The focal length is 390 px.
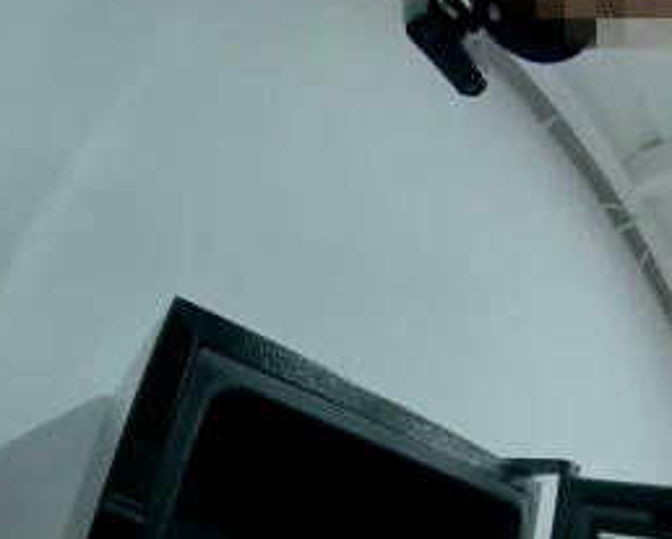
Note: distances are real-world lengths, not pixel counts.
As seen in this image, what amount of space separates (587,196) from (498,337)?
52.67 inches

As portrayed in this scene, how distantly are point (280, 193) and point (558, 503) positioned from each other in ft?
1.99

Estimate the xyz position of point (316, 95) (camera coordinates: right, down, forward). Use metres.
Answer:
(-0.034, -0.378, 0.873)

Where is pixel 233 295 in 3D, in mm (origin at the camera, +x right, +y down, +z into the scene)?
(-152, 35, 580)

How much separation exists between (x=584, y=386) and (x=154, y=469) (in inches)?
58.61

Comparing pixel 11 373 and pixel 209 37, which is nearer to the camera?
pixel 11 373

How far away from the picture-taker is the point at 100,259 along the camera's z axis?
0.48m

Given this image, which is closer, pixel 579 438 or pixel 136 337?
pixel 136 337

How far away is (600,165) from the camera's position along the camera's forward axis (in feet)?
6.25

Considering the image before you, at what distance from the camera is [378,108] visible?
0.99 meters

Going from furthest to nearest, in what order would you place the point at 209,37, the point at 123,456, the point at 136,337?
the point at 209,37
the point at 136,337
the point at 123,456

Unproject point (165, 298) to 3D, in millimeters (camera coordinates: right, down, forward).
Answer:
(-233, 31, 513)

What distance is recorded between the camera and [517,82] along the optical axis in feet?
5.76

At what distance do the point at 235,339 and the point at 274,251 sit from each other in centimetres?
46.1

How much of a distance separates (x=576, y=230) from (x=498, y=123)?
561mm

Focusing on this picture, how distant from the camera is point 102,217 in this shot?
0.50 m

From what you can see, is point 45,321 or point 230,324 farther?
point 45,321

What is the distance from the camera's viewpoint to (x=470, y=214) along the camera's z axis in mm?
1071

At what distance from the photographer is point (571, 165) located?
73.85 inches

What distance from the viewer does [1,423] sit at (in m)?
0.33

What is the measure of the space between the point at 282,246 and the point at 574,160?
73.58 inches

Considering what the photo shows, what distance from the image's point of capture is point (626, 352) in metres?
1.67

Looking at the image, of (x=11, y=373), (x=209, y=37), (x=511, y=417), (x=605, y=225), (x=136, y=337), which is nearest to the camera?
(x=11, y=373)
